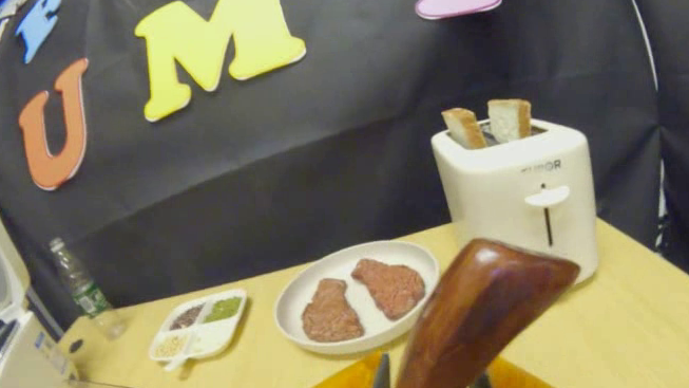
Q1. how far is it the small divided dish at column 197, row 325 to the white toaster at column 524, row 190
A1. Just about 482 millimeters.

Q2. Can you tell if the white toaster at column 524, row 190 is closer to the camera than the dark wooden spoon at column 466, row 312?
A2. nope

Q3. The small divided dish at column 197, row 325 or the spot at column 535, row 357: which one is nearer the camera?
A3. the spot at column 535, row 357

